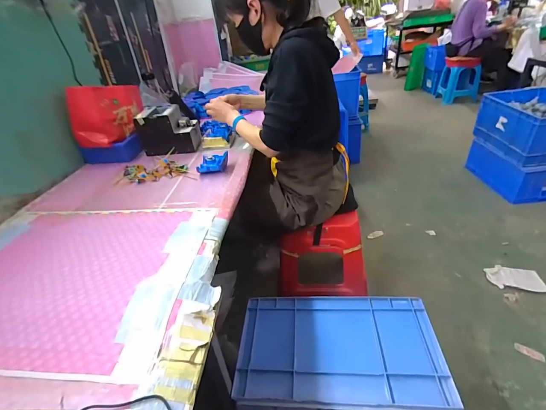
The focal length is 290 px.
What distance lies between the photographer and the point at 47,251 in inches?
25.16

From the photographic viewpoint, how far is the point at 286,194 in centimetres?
100.8

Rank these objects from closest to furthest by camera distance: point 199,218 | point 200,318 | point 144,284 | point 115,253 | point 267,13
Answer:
point 200,318
point 144,284
point 115,253
point 199,218
point 267,13

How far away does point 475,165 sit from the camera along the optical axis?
202.6 cm

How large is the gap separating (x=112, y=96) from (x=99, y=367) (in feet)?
2.87

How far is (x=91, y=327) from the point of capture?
1.527 ft

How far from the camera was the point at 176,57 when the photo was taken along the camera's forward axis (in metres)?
1.86

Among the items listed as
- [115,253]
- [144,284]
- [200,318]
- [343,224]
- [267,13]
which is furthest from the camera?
[343,224]

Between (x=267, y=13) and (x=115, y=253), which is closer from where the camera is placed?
(x=115, y=253)

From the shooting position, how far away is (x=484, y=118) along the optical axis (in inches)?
76.76

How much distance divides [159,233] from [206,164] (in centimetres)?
27.9

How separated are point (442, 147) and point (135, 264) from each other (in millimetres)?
2585

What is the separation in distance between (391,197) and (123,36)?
5.705ft

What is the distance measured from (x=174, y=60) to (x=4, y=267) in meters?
1.64

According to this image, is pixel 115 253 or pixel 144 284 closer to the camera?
pixel 144 284

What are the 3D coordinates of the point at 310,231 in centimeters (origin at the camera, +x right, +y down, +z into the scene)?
(13.6, 9.8, 107.0)

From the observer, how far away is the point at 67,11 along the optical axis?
3.358ft

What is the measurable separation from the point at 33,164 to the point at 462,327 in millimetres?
1649

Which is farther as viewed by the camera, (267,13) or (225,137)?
(225,137)

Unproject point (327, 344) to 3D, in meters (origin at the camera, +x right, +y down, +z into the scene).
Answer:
(0.147, 0.375, 0.785)

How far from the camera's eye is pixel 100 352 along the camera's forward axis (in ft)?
1.44

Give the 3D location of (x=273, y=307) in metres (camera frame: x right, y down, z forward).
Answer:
(0.000, 0.312, 0.886)

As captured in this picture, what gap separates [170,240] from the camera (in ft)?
2.07
